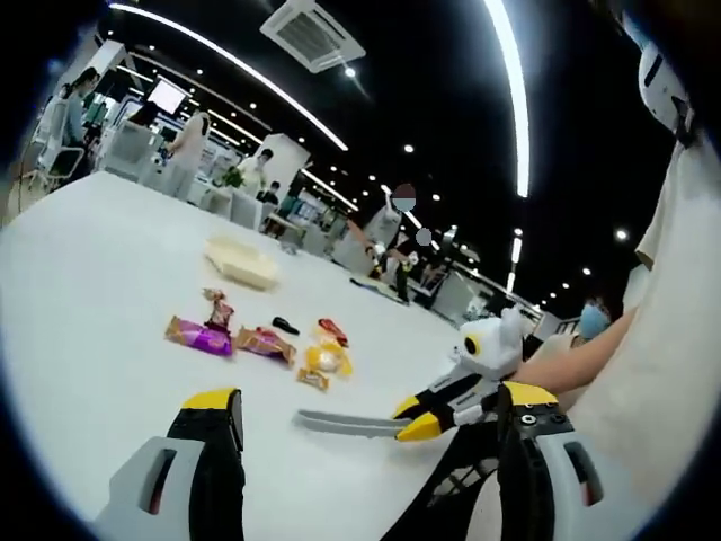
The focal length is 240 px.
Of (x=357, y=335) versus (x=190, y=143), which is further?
(x=190, y=143)

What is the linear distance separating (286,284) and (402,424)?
0.48 metres

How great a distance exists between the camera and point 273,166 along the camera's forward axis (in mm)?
4898

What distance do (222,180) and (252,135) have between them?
11.087 ft

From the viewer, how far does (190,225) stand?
0.57 metres

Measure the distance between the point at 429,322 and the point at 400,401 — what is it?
109.0cm

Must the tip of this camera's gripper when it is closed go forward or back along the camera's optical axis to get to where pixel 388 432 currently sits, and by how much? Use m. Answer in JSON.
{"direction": "forward", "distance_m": 0.102}

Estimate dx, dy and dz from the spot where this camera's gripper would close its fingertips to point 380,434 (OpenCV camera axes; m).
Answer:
(0.018, 0.124, 0.102)

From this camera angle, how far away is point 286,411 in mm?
210

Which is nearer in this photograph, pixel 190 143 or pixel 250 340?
pixel 250 340

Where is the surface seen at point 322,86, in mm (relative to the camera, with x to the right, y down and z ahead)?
(-655, -2900, 2696)

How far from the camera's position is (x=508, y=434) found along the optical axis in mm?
66

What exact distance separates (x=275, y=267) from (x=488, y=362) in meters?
0.52

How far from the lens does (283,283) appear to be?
2.030 ft

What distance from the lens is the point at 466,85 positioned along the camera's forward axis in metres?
1.71

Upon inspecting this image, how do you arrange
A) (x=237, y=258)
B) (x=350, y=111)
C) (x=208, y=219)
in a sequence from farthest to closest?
(x=350, y=111)
(x=208, y=219)
(x=237, y=258)

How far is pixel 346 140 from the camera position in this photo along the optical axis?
13.407 ft

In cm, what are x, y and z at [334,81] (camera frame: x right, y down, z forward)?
(-45.8, -280.3, 252.4)

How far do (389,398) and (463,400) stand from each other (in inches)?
5.76

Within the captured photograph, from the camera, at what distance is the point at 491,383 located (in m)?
0.23

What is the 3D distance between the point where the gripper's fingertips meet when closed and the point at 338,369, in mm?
233

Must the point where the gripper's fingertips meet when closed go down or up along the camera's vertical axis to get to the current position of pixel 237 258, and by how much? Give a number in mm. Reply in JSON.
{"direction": "up", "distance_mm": 100}

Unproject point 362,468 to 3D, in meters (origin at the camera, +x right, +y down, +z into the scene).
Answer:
(-0.004, 0.186, 0.180)

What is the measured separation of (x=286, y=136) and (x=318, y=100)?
7.172 feet

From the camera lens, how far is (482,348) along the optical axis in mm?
243

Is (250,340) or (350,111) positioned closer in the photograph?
(250,340)

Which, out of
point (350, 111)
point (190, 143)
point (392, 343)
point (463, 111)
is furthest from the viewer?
point (350, 111)
